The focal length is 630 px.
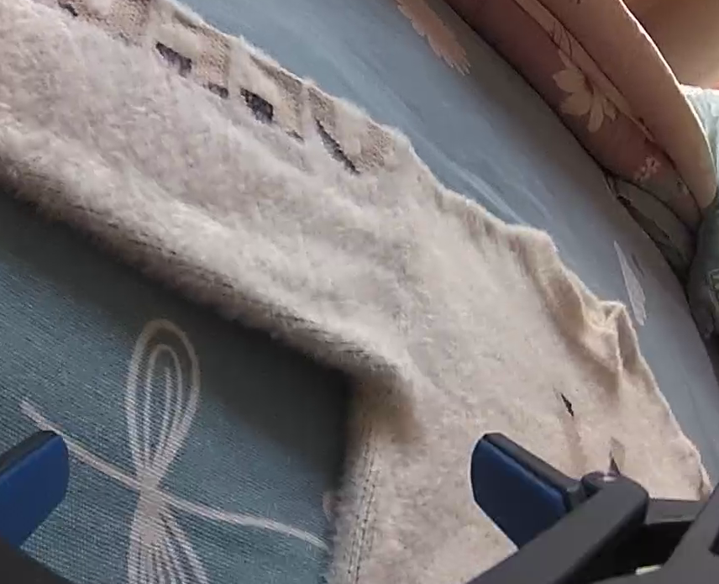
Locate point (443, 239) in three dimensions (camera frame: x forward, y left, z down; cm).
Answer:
(38.5, -5.3, -3.2)

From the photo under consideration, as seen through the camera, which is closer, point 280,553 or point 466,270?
point 280,553

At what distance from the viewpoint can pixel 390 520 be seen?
0.224m

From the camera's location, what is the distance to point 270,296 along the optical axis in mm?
230

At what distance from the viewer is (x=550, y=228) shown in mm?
589

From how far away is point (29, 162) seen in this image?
0.182 meters

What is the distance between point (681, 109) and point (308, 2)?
800 millimetres

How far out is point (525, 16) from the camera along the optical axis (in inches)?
33.09

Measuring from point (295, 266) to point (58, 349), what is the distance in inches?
4.23

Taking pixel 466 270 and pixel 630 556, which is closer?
pixel 630 556

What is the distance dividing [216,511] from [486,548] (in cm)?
14.0

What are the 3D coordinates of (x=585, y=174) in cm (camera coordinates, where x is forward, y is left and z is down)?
(86.9, -33.5, -17.0)

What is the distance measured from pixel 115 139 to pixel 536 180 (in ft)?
1.682

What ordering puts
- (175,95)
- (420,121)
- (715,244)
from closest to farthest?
1. (175,95)
2. (420,121)
3. (715,244)

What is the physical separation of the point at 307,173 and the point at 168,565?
0.633 ft

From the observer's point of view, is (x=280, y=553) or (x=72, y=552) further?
(x=280, y=553)

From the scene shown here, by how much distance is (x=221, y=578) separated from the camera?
0.586 feet

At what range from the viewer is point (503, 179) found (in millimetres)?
560

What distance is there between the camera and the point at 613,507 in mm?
84

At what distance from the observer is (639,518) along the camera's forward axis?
0.084 m

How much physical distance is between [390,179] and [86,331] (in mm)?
209

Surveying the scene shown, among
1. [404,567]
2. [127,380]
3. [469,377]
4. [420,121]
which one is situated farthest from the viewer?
[420,121]

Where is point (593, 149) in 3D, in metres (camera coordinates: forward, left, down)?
(0.987, -0.400, -0.235)
